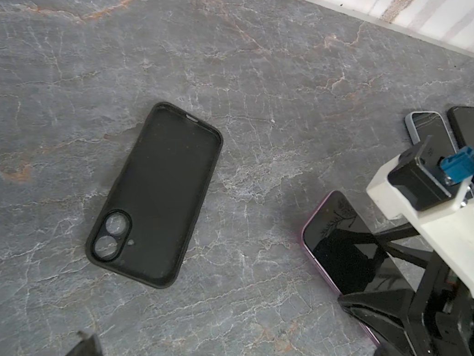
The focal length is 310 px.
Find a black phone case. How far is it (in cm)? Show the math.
Location: (160, 186)
Endpoints: (124, 275), (189, 114)
Apparent size = √((189 - 124)² + (275 - 114)²) = 174 px
Physical size ≈ 15.1 cm
Depth = focal length · physical size / apparent size = 310 · 15.1 / 174 = 26.9 cm
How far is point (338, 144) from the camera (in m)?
0.38
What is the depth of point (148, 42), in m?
0.32
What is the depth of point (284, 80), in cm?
38.0
